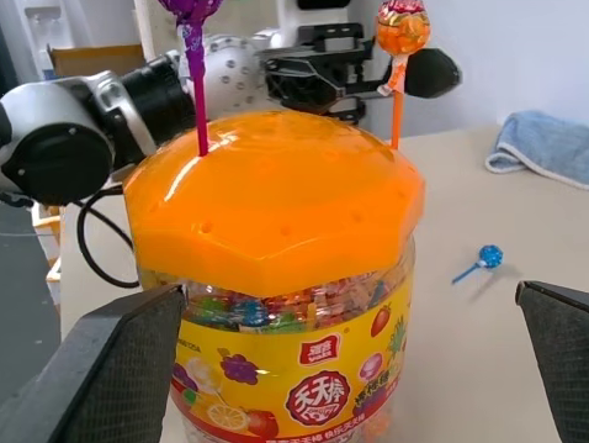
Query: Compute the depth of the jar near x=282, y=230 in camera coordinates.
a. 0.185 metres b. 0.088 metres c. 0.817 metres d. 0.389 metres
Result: a.
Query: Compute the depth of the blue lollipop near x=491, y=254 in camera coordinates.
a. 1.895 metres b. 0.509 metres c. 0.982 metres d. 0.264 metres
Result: b.
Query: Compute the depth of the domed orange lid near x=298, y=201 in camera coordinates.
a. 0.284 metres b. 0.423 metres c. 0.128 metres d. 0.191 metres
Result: d.
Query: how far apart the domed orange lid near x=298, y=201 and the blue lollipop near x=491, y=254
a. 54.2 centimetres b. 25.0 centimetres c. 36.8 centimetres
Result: c.
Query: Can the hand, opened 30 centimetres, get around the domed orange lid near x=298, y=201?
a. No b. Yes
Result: b.
